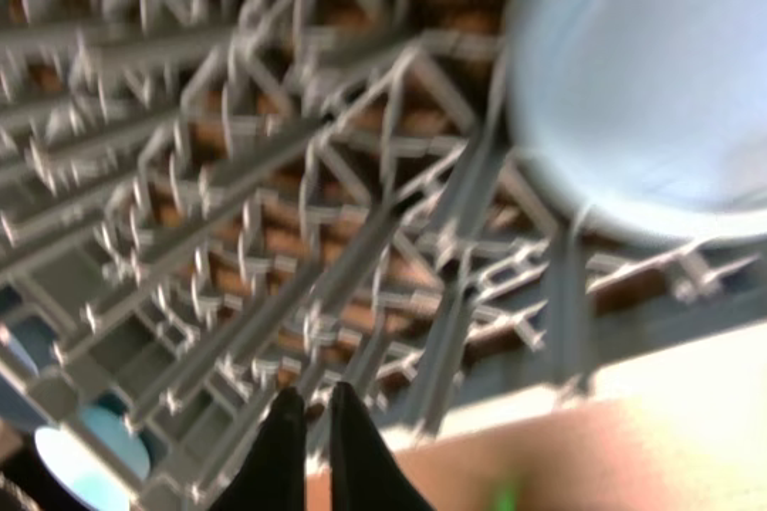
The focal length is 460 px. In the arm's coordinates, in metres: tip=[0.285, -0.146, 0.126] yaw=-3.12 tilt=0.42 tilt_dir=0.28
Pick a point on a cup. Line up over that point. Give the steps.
Cup: at (644, 114)
Where the gripper would land: (434, 205)
Offset right in the image ≈ 0.059 m
Offset up in the image ≈ 0.045 m
Image right, in the arm's axes = (cos(yaw), sin(yaw)) = (cos(-3.12), sin(-3.12)) = (-1.000, -0.022)
Image up, in the arm's axes = (-sin(yaw), cos(yaw)) = (0.022, -1.000)
Move = offset right × image right + offset up × image up = 0.059 × (-1.000, -0.022) + 0.045 × (0.022, -1.000) = (-0.058, -0.046) m
Goal = tip + move = (0.285, -0.146) + (-0.058, -0.046) = (0.227, -0.192) m
Distance to move = √((-0.058)² + (-0.046)²) = 0.074 m
Lined up already (within 0.02 m)? 0.074 ≥ 0.02, so no
